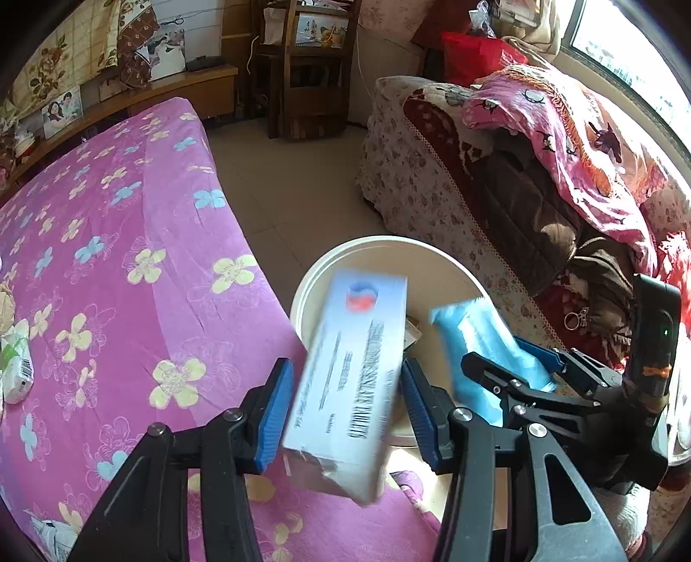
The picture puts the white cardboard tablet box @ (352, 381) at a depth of 0.113 metres.
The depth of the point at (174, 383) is 0.135 metres.
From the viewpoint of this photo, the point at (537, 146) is 0.323 metres away.
